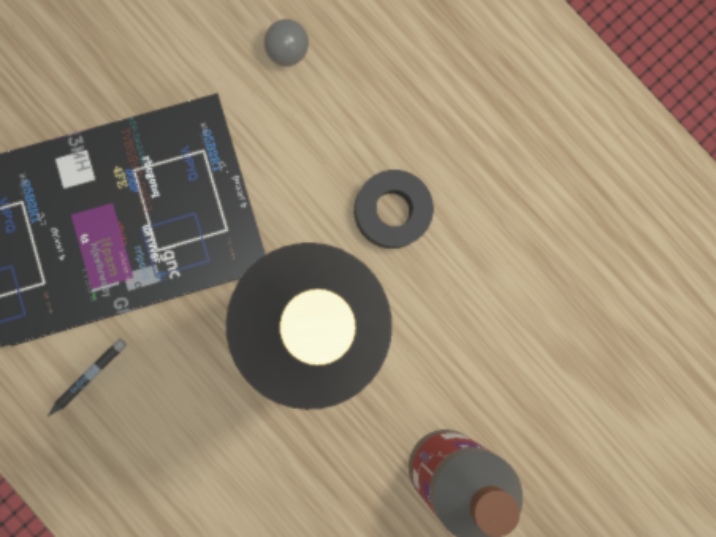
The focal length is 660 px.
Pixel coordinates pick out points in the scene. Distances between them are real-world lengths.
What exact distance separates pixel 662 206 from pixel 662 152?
0.164ft

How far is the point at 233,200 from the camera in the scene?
0.553 meters

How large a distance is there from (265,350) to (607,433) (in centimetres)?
40.8

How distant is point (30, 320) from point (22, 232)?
7.5 centimetres

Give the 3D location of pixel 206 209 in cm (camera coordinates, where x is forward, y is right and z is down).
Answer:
(55.0, -13.0, -5.0)

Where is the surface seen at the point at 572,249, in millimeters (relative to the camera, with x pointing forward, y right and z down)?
(609, 191, -17)

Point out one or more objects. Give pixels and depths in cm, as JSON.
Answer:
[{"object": "pen", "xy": [87, 376], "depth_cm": 54.0}, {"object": "bottle", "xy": [309, 325], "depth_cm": 26.6}]

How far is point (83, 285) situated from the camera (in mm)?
533

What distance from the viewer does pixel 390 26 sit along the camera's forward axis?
60.6 cm

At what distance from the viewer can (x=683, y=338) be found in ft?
2.018

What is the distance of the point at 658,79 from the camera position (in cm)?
150.5

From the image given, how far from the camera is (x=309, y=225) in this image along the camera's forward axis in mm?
583

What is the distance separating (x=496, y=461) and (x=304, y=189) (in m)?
0.276

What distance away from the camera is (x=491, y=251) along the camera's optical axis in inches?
23.64

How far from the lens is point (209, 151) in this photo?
554 mm
